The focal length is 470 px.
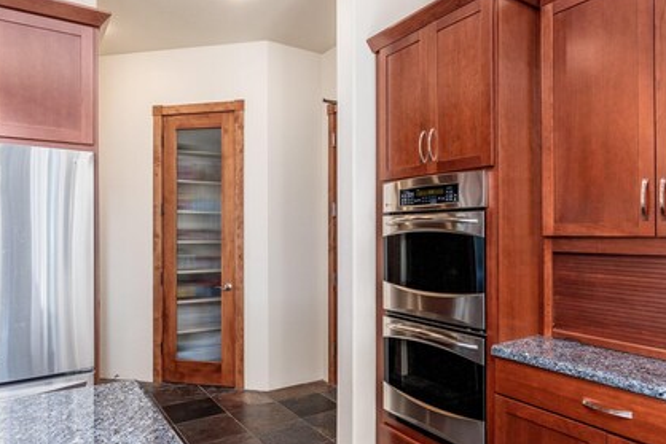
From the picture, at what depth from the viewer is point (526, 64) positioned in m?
2.17

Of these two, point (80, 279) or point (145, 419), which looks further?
point (80, 279)

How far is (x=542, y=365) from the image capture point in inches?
73.0

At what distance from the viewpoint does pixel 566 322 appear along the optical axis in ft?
7.24

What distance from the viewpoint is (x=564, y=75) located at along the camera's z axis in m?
2.13

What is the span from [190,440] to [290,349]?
4.02 feet

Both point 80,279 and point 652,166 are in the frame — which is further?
point 80,279

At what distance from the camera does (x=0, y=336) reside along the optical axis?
221 cm

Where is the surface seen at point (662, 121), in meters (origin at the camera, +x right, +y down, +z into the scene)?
(1.24, -0.38, 1.82)

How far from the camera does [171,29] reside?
3.76m

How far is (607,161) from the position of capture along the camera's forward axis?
1978 mm

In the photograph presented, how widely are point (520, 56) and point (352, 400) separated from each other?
1953 millimetres

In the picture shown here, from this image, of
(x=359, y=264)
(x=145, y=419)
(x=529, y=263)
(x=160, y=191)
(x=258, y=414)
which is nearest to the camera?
(x=145, y=419)

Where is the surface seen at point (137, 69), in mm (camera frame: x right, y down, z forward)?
(-1750, -1367, 4219)

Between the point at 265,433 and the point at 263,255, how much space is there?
144 cm

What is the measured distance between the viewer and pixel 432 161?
236cm

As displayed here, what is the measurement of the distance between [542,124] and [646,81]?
43 centimetres

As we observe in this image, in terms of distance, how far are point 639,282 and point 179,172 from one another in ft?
11.6

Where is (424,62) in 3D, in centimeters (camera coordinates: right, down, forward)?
(46, -80, 241)

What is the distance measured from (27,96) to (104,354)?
2594 millimetres

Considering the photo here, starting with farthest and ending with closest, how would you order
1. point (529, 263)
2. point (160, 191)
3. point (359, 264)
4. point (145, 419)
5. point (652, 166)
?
point (160, 191) → point (359, 264) → point (529, 263) → point (652, 166) → point (145, 419)

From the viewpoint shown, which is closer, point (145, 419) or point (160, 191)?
point (145, 419)

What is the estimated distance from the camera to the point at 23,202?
2.27m
